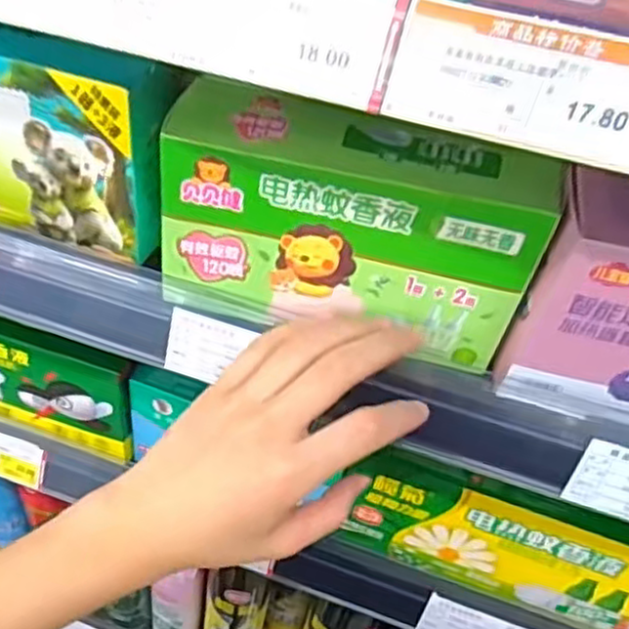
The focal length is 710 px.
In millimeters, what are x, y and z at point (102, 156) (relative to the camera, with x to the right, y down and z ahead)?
(-115, -81, 391)

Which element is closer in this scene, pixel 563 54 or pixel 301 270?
pixel 563 54

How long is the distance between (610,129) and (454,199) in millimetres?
82

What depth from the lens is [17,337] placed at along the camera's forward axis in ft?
1.639

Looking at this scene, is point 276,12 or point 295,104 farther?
point 295,104

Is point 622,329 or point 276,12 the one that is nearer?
point 276,12

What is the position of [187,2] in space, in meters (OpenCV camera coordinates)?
(-0.051, -0.115, 0.297)

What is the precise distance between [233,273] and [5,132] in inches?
5.77

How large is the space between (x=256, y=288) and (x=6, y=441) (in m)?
0.306

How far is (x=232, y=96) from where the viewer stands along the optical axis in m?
0.381

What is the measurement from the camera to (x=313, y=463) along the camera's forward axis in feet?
1.073

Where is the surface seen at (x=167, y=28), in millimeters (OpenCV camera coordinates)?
(-60, -108, 302)

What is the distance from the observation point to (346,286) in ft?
1.281

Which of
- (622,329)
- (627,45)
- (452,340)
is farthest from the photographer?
(452,340)

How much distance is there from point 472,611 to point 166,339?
305mm

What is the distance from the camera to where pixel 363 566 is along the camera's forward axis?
52.9 cm

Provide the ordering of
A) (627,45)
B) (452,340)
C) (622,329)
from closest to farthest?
(627,45)
(622,329)
(452,340)

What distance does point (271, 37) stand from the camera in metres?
0.296

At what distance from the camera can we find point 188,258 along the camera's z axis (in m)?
0.396

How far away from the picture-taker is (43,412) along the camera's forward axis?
536 mm

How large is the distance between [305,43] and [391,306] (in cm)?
14.3

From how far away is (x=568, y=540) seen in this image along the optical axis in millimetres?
466

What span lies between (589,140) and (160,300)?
232 millimetres
